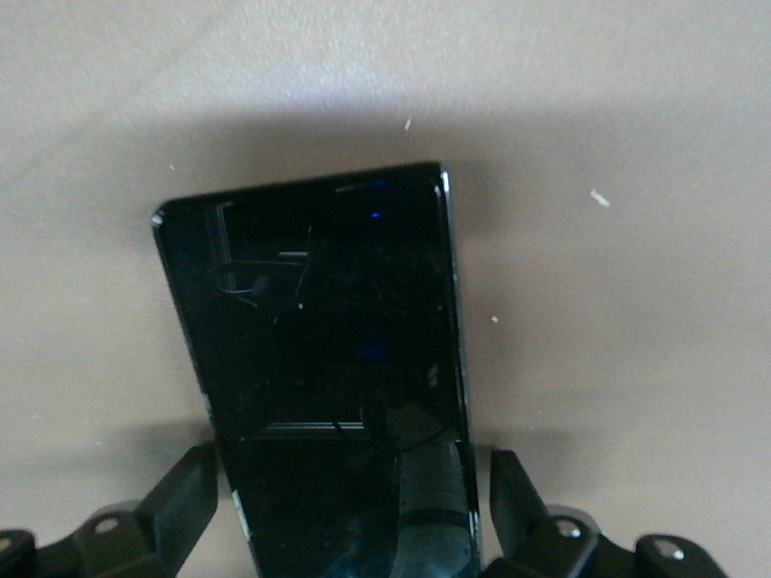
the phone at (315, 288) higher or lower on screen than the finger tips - higher
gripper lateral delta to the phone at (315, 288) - left: 8 millimetres
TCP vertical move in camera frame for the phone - up
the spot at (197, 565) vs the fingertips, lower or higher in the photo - lower
